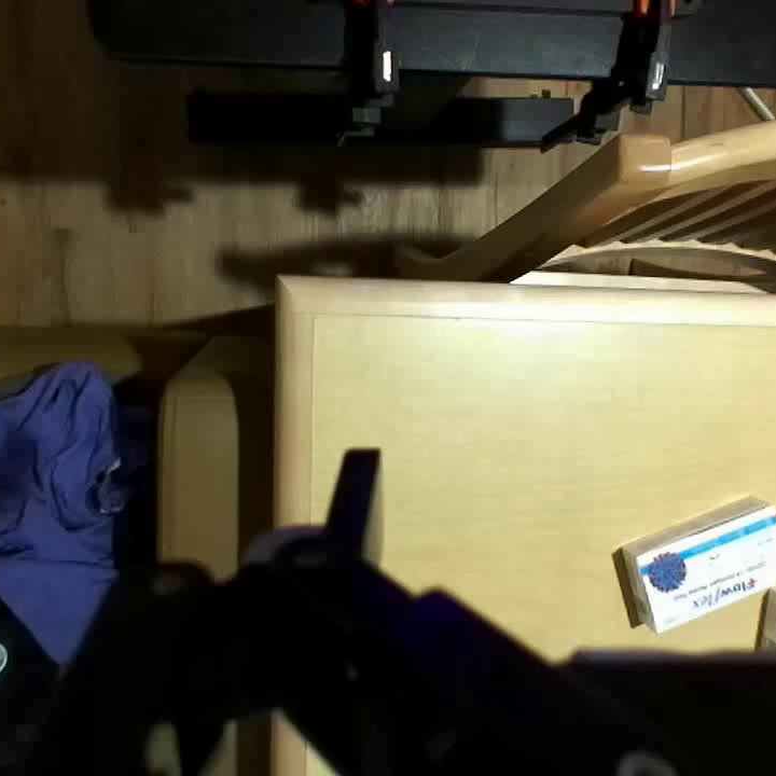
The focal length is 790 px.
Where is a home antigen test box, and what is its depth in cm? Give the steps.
Pixel: (709, 562)
Opposite edges: (691, 520), (724, 606)
Span in the image = sqrt((724 - 691)^2 + (606 - 520)^2) = 92 px
Physical span ≈ 7.1 cm
Distance = focal length * physical span / span in the image = 790 * 7.1 / 92 = 61.0 cm
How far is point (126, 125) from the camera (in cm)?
117.7
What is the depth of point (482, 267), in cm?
75.1
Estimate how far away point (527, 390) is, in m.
0.586
